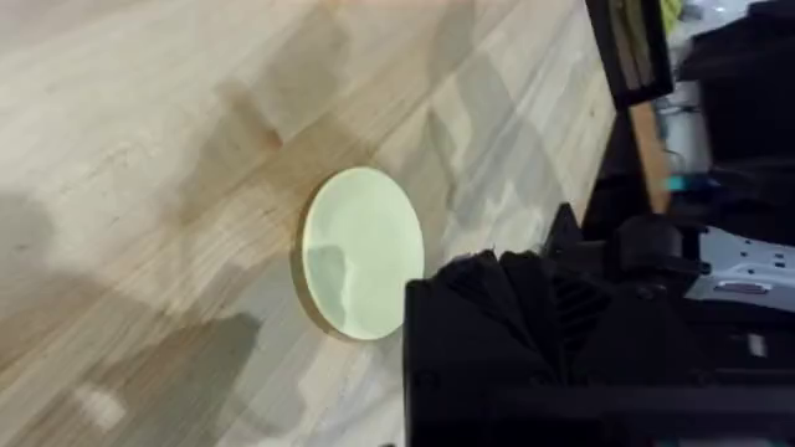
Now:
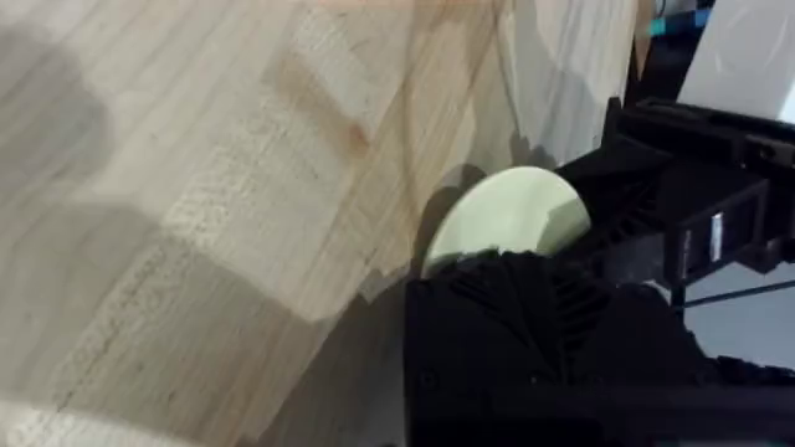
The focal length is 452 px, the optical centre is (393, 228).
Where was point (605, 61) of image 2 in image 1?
[555, 173]
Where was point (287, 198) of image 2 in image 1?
[214, 151]
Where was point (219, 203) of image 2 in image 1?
[170, 136]
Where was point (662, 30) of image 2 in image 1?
[679, 187]
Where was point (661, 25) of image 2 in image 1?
[678, 182]
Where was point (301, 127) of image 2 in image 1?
[232, 119]
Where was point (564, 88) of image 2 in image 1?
[495, 177]
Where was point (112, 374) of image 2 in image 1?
[88, 189]
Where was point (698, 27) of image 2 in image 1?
[714, 186]
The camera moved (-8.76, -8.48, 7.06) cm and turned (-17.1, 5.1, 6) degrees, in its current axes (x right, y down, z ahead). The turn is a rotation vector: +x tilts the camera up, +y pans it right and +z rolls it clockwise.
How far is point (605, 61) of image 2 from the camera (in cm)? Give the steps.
Same point in image 1: (555, 173)
Lens distortion: small
Without the rotation = (555, 173) rotated by (17.1, -5.1, -6) degrees = (509, 14)
Parallax in x = 509 - 605 = -96 px
Pixels from centre = 509 - 393 = 116 px
Depth = (focal length * move right - pixels from centre * move ahead) / parallax = (452 * (-8.76) - 116 * 7.06) / (-96) = (-3959.52 - 818.96) / (-96) = -4778.48 / (-96) = 49.8 cm
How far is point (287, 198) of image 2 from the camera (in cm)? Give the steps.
Same point in image 1: (214, 151)
Lens distortion: small
Without the rotation = (214, 151) rotated by (17.1, -5.1, -6) degrees = (129, 19)
Parallax in y = 19 - 198 = -179 px
Pixels from centre = 19 - 228 = -209 px
Depth = (focal length * move down - pixels from centre * move ahead) / parallax = (452 * (-8.48) - (-209) * 7.06) / (-179) = (-3832.96 - (-1475.54)) / (-179) = -2357.42 / (-179) = 13.2 cm
